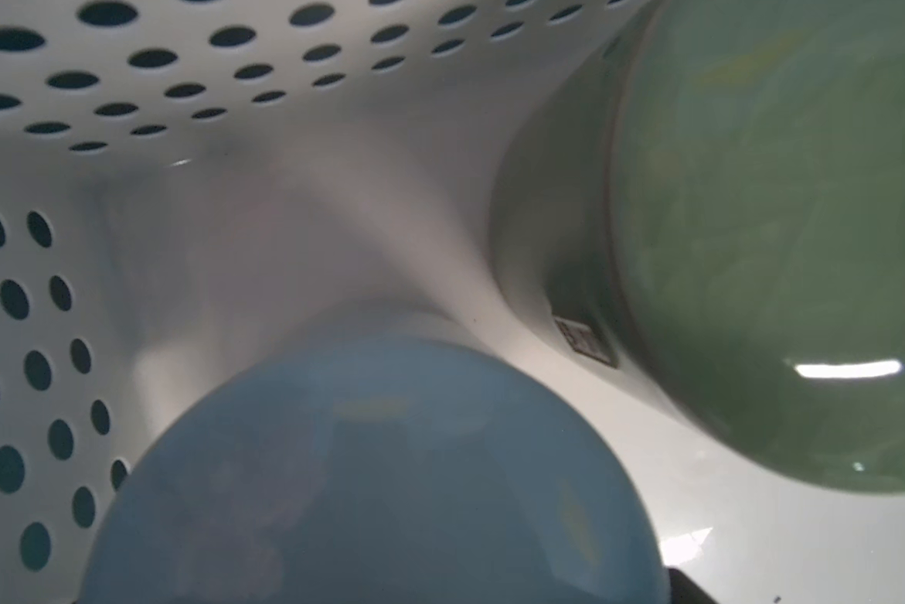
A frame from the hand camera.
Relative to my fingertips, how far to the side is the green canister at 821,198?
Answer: Maybe 4.8 cm right.
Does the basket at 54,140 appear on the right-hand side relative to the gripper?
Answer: No.
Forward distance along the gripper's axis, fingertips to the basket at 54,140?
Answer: That'd be 4.7 cm.
